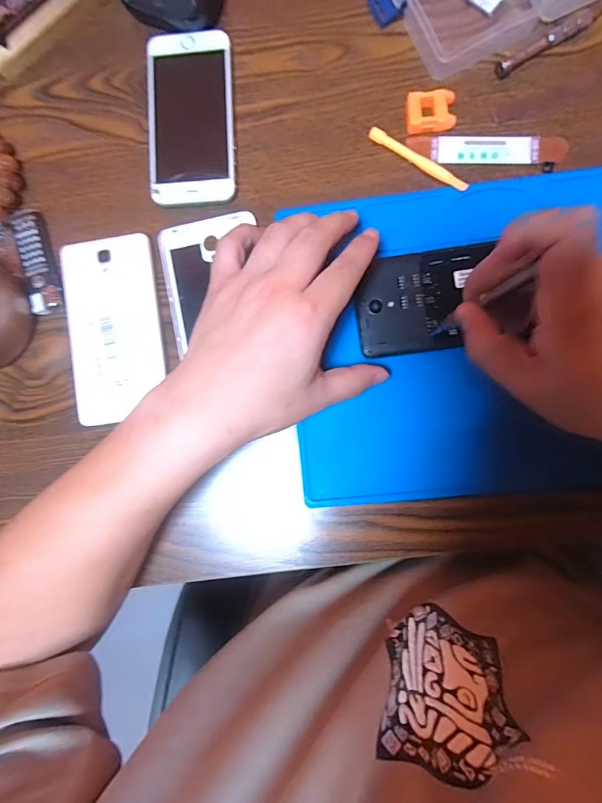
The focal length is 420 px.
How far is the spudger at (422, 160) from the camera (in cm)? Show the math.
Edges: (369, 131), (465, 190)
Physical size across the line of sight: about 8.6 cm
Size in the image = sqrt((465 - 369)^2 + (190 - 131)^2) = 113 px
Distance from the camera = focal length * physical size / size in the image = 420 * 8.6 / 113 = 32.0 cm
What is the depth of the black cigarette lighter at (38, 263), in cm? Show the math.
Edges: (22, 210), (50, 314)
Physical size across the line of sight: about 8.5 cm
Size in the image = sqrt((50 - 22)^2 + (314 - 210)^2) = 108 px
Distance from the camera = focal length * physical size / size in the image = 420 * 8.5 / 108 = 33.1 cm
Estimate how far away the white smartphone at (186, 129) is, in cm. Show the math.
Edges: (187, 33), (193, 205)
Physical size across the line of sight: about 13.5 cm
Size in the image = sqrt((193 - 187)^2 + (205 - 33)^2) = 172 px
Distance from the camera = focal length * physical size / size in the image = 420 * 13.5 / 172 = 33.0 cm
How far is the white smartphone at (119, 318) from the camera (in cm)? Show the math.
Edges: (101, 239), (123, 421)
Physical size across the line of sight: about 14.3 cm
Size in the image = sqrt((123 - 101)^2 + (421 - 239)^2) = 183 px
Distance from the camera = focal length * physical size / size in the image = 420 * 14.3 / 183 = 32.8 cm
